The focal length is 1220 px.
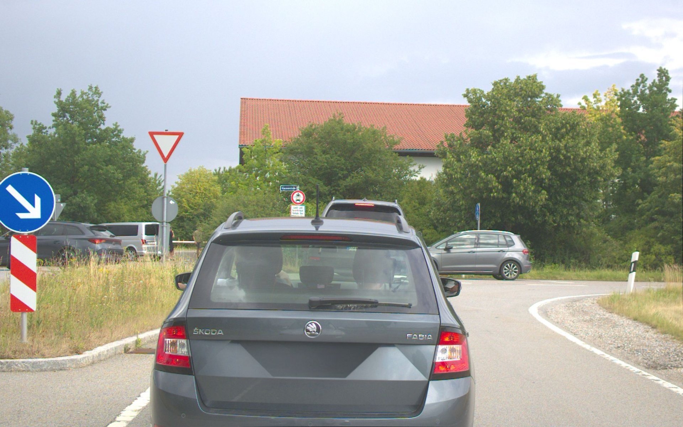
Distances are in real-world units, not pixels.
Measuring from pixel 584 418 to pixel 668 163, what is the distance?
4431cm

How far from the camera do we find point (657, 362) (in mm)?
14692

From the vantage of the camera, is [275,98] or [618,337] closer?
[618,337]

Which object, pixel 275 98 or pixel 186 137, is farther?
pixel 275 98

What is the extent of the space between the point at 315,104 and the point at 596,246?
28318 millimetres

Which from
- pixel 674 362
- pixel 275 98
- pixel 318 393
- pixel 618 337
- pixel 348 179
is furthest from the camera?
pixel 275 98

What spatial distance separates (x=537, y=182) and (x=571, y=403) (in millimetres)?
39030

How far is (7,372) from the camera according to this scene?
37.3 feet

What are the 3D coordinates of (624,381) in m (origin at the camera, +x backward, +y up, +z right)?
(-11.90, -1.67, 2.78)

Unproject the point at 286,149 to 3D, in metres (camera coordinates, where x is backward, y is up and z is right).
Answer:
(-62.13, 3.04, -2.70)

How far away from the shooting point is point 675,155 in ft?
169

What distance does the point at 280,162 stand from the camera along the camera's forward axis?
61783 mm

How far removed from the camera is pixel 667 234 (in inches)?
2105

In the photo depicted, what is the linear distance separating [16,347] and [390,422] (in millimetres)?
6829

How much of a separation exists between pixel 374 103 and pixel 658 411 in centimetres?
6981

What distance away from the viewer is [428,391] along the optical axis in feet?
17.9

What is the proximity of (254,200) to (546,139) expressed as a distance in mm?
14276

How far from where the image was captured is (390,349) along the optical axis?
5427 millimetres

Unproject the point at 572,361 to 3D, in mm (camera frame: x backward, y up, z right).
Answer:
(-13593, -1689, 2605)

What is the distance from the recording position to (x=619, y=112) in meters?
57.4

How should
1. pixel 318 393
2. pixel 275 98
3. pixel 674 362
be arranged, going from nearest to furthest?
1. pixel 318 393
2. pixel 674 362
3. pixel 275 98

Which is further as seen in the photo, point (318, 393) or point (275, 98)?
point (275, 98)

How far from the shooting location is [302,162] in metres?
57.8
